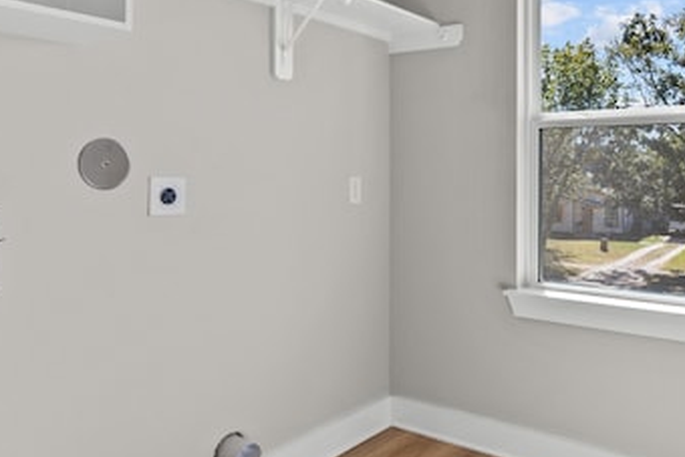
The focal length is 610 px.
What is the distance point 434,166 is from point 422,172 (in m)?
0.07

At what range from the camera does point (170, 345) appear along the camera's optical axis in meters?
2.01

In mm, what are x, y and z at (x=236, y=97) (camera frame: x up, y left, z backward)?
(452, 351, -2121)

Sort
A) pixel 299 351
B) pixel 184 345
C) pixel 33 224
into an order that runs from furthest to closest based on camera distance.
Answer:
pixel 299 351 → pixel 184 345 → pixel 33 224

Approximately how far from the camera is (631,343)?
6.99 feet

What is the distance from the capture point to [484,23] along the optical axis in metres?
2.43

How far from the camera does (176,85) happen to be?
195 cm

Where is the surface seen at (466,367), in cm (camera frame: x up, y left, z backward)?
(-59, -54, -258)

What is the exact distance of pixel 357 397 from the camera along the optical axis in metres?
2.70

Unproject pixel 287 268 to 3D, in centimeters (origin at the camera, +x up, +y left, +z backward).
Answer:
(-15, 20, -236)

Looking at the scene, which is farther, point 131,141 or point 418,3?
point 418,3

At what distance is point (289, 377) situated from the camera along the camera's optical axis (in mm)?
2393

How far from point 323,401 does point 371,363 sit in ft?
1.06

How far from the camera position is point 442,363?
266 cm

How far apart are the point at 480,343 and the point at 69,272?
5.15 feet

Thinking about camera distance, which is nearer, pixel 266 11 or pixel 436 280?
pixel 266 11

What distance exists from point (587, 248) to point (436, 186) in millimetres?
700

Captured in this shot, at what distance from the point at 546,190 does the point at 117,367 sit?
65.4 inches

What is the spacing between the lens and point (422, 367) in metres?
2.73

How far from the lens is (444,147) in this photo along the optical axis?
102 inches

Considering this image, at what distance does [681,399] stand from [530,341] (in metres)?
0.58

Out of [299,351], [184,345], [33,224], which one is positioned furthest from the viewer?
[299,351]

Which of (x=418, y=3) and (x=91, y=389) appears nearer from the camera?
(x=91, y=389)
